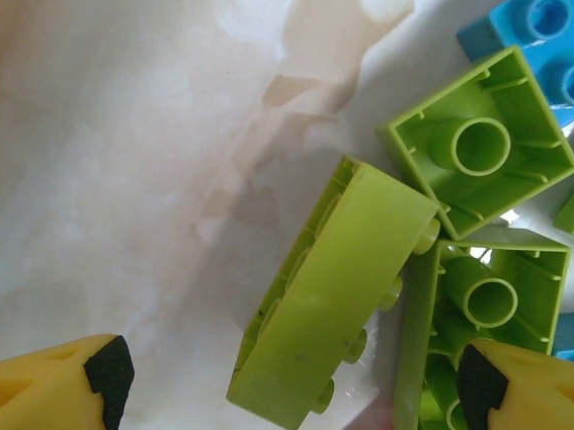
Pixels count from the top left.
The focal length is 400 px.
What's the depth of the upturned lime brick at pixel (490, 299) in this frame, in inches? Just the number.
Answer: 4.0
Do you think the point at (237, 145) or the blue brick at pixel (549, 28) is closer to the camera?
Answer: blue brick at pixel (549, 28)
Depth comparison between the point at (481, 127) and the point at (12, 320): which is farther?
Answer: point at (12, 320)
